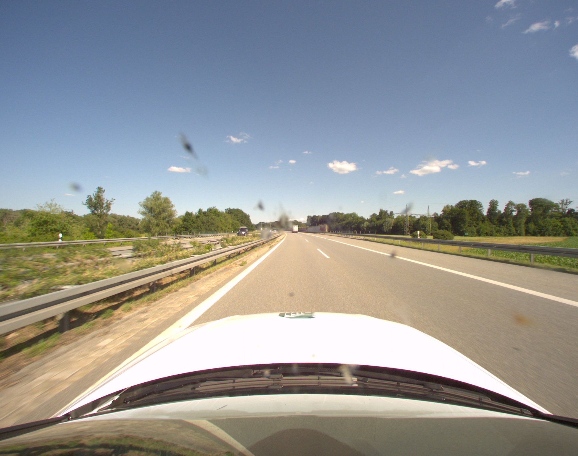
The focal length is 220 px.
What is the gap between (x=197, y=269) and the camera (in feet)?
25.8

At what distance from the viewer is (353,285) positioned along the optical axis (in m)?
5.84

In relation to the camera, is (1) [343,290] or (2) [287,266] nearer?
(1) [343,290]

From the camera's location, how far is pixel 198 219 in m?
70.1

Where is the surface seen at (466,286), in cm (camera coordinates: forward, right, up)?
(553, 452, -147)

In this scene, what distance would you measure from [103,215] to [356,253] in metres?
88.0

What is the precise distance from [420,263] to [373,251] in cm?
555

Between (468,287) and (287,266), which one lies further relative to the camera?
(287,266)

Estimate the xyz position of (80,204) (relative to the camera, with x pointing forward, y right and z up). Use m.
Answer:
(71.50, -65.55, 7.44)

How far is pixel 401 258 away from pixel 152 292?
410 inches

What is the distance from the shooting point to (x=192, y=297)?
5288 mm

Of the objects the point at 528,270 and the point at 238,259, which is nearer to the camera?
the point at 528,270

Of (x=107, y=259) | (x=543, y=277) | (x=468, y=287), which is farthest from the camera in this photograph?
(x=543, y=277)

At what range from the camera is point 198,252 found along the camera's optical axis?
7.61 meters

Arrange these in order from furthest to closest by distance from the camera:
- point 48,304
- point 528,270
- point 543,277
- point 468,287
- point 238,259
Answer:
point 238,259
point 528,270
point 543,277
point 468,287
point 48,304

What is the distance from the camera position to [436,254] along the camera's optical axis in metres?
12.5

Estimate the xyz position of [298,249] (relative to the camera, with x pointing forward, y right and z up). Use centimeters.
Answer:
(1719, 75, -168)

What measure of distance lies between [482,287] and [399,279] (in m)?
1.88

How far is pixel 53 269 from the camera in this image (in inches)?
151

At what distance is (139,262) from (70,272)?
3.45ft

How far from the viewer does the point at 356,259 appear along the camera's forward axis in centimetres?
1095

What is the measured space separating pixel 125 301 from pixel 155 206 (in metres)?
73.0

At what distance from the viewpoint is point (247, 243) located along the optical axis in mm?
13481
